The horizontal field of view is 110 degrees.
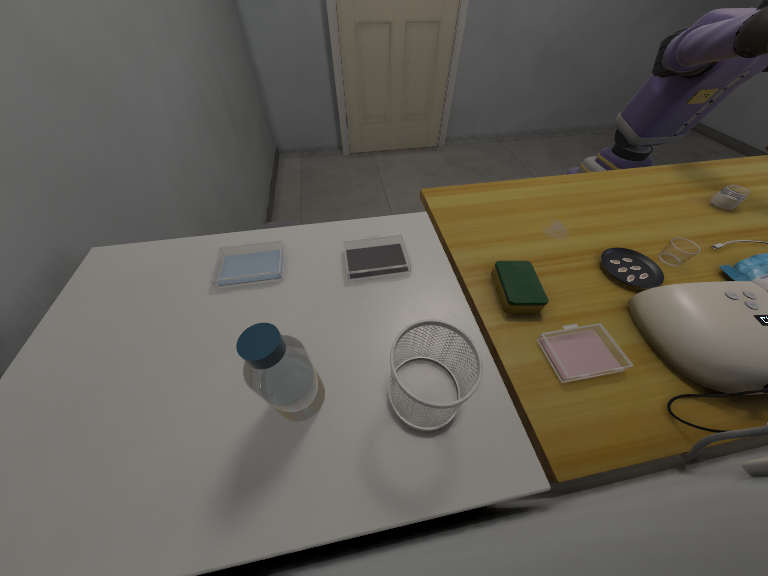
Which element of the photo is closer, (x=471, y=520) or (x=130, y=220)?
(x=471, y=520)

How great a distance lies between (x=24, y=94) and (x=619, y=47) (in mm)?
3423

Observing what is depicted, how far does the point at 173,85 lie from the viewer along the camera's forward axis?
2.834 ft

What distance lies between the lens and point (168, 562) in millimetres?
231

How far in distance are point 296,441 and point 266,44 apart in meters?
2.43

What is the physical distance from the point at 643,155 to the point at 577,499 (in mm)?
1267

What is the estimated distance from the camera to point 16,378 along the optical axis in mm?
327

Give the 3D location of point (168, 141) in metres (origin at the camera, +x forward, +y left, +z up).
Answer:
(0.797, 0.634, 0.431)

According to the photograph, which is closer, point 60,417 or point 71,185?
point 60,417

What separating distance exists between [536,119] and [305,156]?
2135mm

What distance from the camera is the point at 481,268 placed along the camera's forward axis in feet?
1.71

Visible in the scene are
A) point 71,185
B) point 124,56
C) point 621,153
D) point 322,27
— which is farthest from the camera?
point 322,27

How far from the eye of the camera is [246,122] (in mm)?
1565

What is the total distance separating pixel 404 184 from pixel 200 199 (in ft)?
4.75

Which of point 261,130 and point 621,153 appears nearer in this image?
point 621,153

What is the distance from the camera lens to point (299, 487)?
0.862 ft

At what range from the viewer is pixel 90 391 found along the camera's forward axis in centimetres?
31.8

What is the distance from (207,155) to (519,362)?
1.24m

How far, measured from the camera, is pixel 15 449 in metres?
0.28

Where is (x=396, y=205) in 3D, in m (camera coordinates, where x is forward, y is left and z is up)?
(1.886, -0.087, 0.574)

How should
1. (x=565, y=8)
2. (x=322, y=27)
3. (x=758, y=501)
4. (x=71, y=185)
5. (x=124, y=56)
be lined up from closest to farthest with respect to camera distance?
1. (x=758, y=501)
2. (x=71, y=185)
3. (x=124, y=56)
4. (x=322, y=27)
5. (x=565, y=8)

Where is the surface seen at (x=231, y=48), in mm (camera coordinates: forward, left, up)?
(1480, 834, 1309)

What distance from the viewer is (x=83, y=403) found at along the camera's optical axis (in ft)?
1.02
